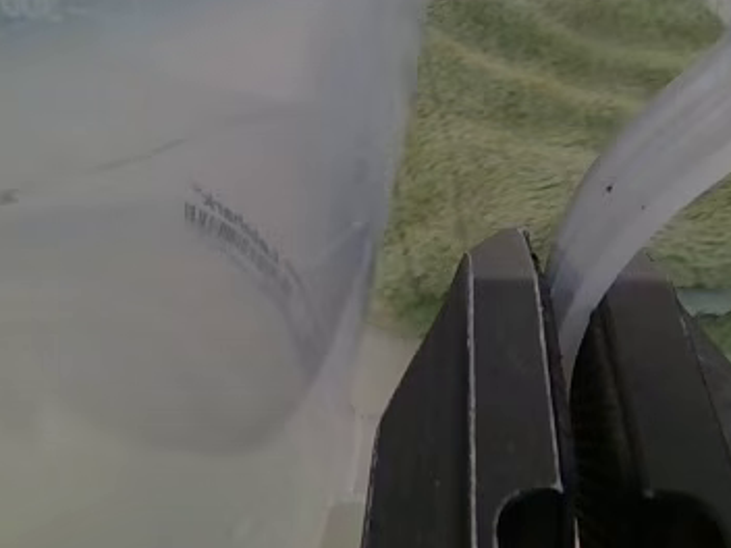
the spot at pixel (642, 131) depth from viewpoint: 0.074 m
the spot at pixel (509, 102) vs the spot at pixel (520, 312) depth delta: 0.145 m
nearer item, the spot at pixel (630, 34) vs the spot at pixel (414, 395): the spot at pixel (414, 395)
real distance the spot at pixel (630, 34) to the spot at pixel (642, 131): 0.189 m
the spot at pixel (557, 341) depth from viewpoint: 0.070 m
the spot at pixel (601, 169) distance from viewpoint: 0.076 m
